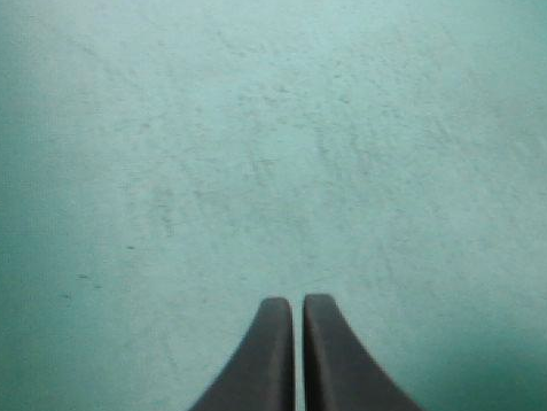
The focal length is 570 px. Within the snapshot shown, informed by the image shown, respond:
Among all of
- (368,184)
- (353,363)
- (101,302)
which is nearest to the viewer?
(353,363)

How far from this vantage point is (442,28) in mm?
492

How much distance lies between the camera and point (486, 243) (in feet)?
1.264

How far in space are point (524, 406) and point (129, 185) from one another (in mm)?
273

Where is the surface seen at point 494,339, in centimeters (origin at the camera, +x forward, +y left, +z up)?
(34.7, -13.5, -8.2)

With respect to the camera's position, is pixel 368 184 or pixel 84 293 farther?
pixel 368 184

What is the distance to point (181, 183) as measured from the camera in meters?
0.377

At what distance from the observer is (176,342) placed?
31.9 centimetres

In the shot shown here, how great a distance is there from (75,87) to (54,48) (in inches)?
1.69

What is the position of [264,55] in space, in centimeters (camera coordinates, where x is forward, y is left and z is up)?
(45.3, 0.7, 12.1)

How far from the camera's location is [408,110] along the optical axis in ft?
1.455

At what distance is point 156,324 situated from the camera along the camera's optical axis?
0.323 metres

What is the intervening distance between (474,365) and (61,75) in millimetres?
339

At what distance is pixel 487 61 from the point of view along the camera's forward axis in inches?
18.49

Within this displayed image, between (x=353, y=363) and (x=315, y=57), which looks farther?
(x=315, y=57)

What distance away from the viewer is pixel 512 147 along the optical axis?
0.432 meters

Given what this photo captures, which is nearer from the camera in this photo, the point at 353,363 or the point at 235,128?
the point at 353,363

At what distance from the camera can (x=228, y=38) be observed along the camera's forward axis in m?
0.458

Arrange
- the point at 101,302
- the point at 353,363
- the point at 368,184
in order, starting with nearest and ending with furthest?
the point at 353,363, the point at 101,302, the point at 368,184

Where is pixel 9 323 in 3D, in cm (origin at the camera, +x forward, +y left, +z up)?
(31.3, 14.1, -6.3)

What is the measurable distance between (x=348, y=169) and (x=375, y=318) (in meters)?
0.112

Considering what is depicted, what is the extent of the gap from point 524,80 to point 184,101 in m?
0.274

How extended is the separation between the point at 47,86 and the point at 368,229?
0.246 meters
